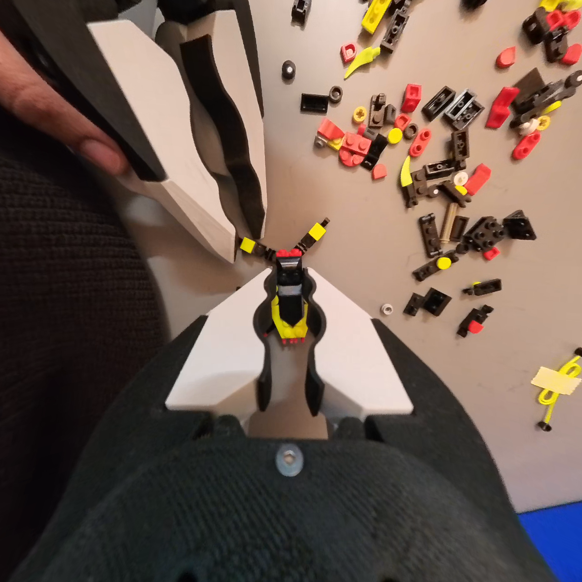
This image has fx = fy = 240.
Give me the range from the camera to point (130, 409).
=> roughly 6.3 cm
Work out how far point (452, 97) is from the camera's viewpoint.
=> roughly 14.0 cm
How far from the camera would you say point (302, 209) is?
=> roughly 16.3 cm
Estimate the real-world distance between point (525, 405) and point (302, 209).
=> roughly 23.6 cm
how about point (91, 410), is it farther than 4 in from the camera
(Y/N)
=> Y
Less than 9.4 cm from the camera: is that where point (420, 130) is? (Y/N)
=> N
